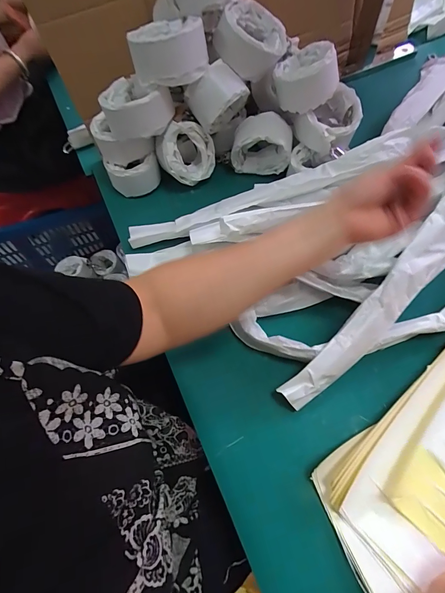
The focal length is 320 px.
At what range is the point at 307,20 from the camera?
900mm

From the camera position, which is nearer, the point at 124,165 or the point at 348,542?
the point at 348,542

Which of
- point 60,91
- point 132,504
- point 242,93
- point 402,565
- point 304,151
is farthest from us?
point 60,91

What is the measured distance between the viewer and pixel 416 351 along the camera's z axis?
417mm

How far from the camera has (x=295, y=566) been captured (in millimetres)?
326

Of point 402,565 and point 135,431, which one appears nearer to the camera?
point 135,431

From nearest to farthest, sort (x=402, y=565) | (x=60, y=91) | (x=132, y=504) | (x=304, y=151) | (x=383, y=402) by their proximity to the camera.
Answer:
1. (x=132, y=504)
2. (x=402, y=565)
3. (x=383, y=402)
4. (x=304, y=151)
5. (x=60, y=91)

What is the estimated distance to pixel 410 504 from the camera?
1.112 feet

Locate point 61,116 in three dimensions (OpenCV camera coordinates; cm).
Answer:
(-44.7, -50.1, 90.1)

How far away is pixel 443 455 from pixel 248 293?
27.5 cm

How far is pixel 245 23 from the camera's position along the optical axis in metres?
0.459

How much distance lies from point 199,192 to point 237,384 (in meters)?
0.340

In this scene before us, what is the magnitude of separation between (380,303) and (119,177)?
445mm

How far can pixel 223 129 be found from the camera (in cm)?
55.4

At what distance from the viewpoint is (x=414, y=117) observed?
0.544 meters

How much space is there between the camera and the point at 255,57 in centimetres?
46.3

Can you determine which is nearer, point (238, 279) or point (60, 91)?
point (238, 279)

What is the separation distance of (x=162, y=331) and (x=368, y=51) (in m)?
0.750

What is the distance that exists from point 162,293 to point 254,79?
15.56 inches

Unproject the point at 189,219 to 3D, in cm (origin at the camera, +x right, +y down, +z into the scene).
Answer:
(-4.9, -11.7, 49.4)

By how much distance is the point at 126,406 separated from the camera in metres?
0.272

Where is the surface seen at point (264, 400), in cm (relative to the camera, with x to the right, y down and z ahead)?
(5.2, 12.8, 40.3)

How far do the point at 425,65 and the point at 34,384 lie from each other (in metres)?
0.931
